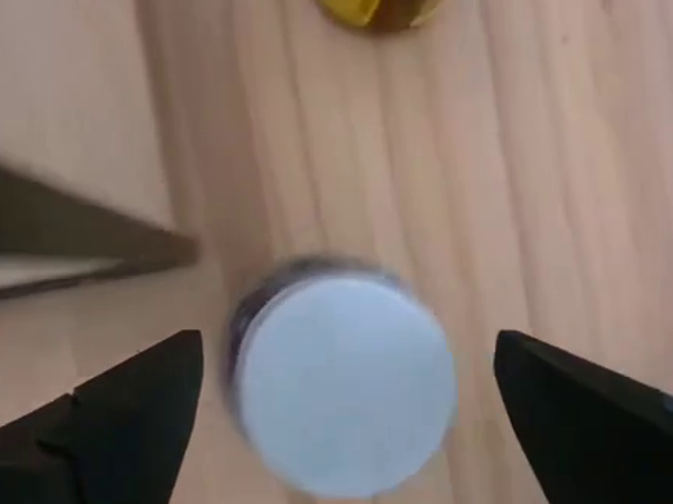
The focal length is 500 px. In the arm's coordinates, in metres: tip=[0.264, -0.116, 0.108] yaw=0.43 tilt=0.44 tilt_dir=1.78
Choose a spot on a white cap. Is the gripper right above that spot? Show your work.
White cap: at (344, 374)
Spot straight below the gripper: (356, 351)
Gap right in the picture ≈ -0.003 m
Gap up in the picture ≈ -0.004 m
Picture right, in the arm's axes = (cos(yaw), sin(yaw)) = (cos(0.43), sin(0.43)) = (0.909, 0.417)
Picture up, in the arm's axes = (-sin(yaw), cos(yaw)) = (-0.417, 0.909)
Move = gap right × picture right + gap up × picture up = -0.003 × (0.909, 0.417) + (-0.004) × (-0.417, 0.909) = (-0.001, -0.005) m
Goal = tip + move = (0.264, -0.116) + (-0.001, -0.005) = (0.263, -0.121) m
Length of the move = √((-0.001)² + (-0.005)²) = 0.005 m
Lined up (within 0.02 m)? 0.005 < 0.02, so yes
